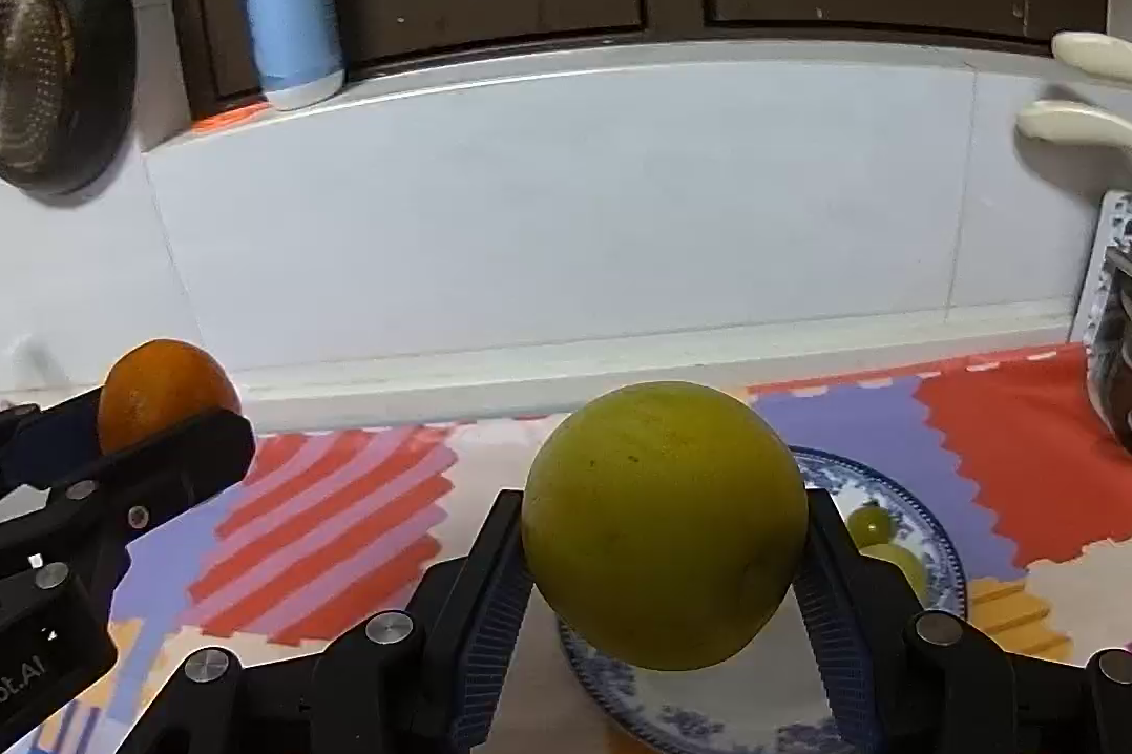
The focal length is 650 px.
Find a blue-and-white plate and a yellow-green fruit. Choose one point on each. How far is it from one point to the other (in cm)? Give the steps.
Blue-and-white plate: at (755, 713), depth: about 25.8 cm
Yellow-green fruit: at (662, 524), depth: about 9.0 cm
Difference across the image: about 15.4 cm
Depth difference = 25.8 - 9.0 = 16.8 cm
Straight-line distance = sqrt(difference across the image^2 + depth difference^2) = sqrt(15.4^2 + 16.8^2) = 22.8 cm
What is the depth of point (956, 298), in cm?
46.4
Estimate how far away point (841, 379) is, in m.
0.464
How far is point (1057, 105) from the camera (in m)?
0.350
